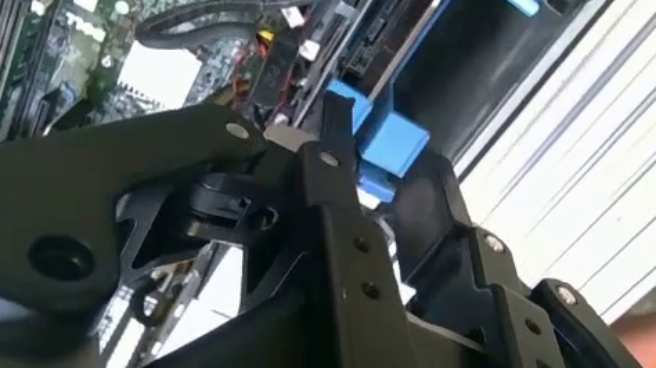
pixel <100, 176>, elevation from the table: 0.30 meters.
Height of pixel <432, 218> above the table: 0.25 meters.
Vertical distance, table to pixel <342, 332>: 0.32 meters.
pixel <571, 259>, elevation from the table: 0.00 meters.
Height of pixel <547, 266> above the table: 0.00 meters.
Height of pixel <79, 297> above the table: 0.32 meters.
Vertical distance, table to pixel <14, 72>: 0.04 meters.
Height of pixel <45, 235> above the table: 0.32 meters.
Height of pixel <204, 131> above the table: 0.28 meters.
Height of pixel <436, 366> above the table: 0.31 meters.
